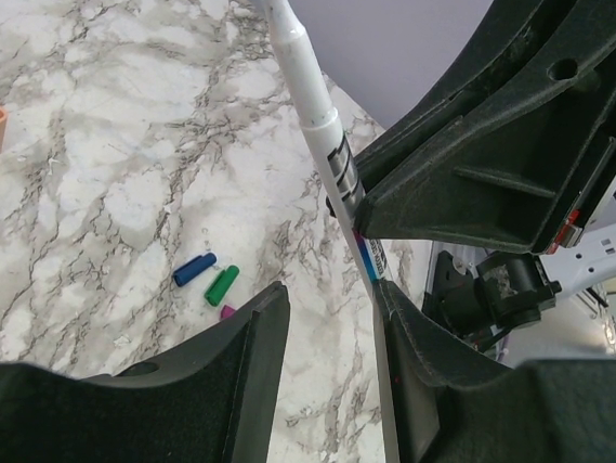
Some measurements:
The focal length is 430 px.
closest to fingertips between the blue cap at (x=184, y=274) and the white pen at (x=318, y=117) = white pen
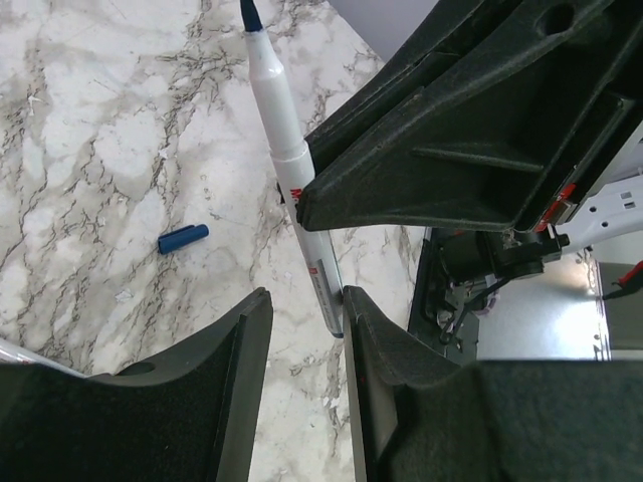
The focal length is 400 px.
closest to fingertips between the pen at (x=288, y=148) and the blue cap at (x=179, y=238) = pen
